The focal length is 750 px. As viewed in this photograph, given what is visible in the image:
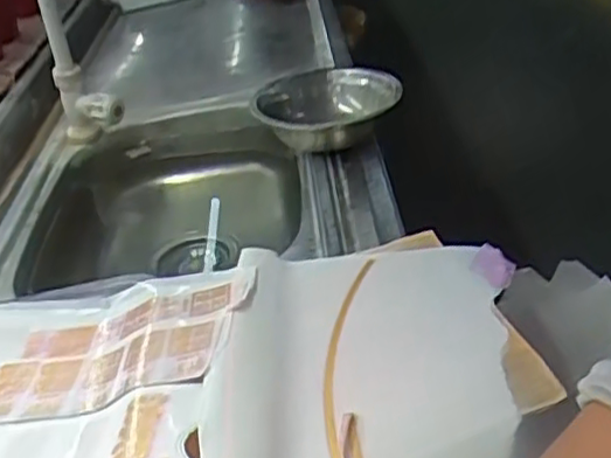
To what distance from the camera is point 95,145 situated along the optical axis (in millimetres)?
1039

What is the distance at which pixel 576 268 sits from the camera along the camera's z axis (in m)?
1.15

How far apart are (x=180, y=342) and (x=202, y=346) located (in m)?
0.02

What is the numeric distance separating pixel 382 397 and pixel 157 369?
0.16 m

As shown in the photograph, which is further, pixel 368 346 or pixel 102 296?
pixel 102 296

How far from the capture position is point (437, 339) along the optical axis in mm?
539

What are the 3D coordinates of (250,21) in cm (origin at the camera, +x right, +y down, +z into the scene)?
(-10.2, -38.7, 141.1)

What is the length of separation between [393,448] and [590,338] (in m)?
0.64

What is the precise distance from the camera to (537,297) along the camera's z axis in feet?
3.66

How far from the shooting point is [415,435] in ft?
1.52

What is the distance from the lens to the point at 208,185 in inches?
36.84

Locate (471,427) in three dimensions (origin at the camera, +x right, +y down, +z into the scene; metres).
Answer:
(0.102, 0.122, 0.462)

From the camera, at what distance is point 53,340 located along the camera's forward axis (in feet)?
2.04

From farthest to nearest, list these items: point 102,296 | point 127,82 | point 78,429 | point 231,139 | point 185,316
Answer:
point 127,82 → point 231,139 → point 102,296 → point 185,316 → point 78,429

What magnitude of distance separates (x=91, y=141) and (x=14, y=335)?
0.45m

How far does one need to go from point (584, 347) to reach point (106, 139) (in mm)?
700

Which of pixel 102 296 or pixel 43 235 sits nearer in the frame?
pixel 102 296

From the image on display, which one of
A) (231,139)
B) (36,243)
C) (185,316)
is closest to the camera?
(185,316)

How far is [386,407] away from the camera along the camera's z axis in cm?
48.3

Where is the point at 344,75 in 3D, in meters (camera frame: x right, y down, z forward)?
(0.045, -0.180, 0.882)

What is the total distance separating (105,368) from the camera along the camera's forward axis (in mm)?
568

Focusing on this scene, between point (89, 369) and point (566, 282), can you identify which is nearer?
point (89, 369)

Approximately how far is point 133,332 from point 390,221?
243mm
